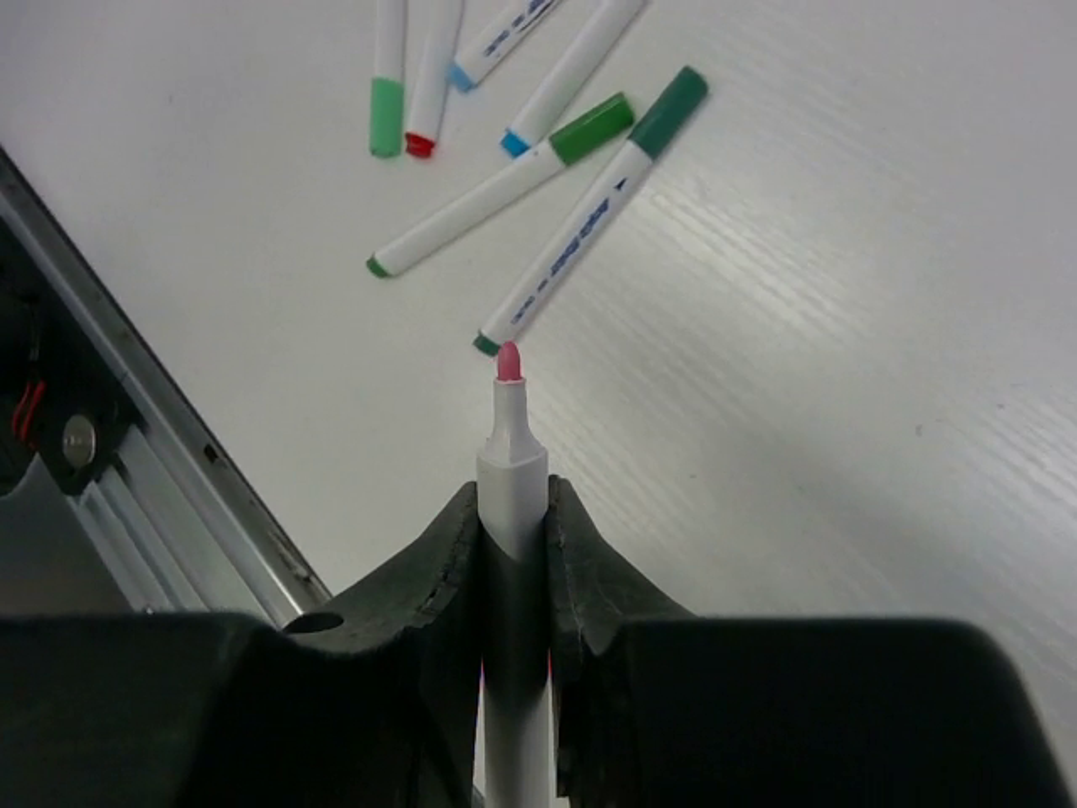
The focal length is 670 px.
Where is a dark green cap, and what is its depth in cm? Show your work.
Pixel: (685, 91)
Edges: (641, 148), (699, 74)
Apparent size = sqrt((699 - 641)**2 + (148 - 74)**2) = 94 px
Real size ~ 3.0 cm
Distance from the camera = focal length * real size / apparent size = 670 * 3.0 / 94 = 21.4 cm
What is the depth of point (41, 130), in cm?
39.8
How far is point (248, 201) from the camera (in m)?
0.318
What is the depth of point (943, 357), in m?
0.192
